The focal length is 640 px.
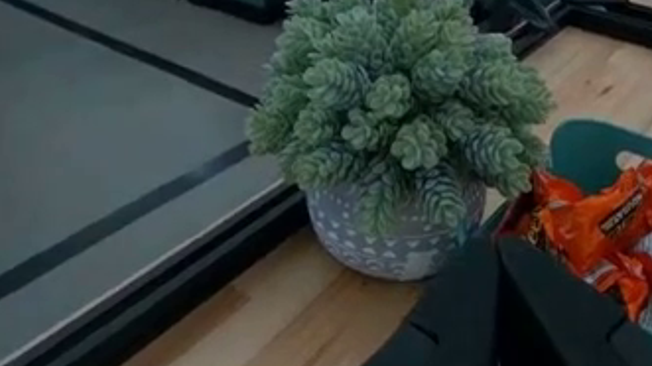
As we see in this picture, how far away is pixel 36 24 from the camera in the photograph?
2.785 m

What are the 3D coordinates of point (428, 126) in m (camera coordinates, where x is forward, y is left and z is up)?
(0.260, -0.043, 0.023)

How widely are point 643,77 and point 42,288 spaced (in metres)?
1.375

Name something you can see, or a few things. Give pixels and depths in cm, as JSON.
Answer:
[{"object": "plant", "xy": [392, 111], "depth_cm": 25.8}]

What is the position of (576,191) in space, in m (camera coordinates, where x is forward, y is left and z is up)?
(0.301, -0.123, -0.005)

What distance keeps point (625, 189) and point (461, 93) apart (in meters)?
0.093

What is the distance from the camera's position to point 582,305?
7.4cm

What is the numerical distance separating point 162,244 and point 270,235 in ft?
4.401

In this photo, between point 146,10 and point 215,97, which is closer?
point 215,97

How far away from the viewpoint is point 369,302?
0.323 metres

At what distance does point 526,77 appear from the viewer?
0.293 metres

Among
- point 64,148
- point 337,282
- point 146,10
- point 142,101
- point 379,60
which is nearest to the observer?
point 379,60

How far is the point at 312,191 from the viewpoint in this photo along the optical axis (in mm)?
316

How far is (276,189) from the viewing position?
0.368m

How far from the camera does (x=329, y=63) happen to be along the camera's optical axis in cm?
25.8

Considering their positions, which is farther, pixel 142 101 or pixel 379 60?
pixel 142 101

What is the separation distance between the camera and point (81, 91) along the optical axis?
7.562 ft
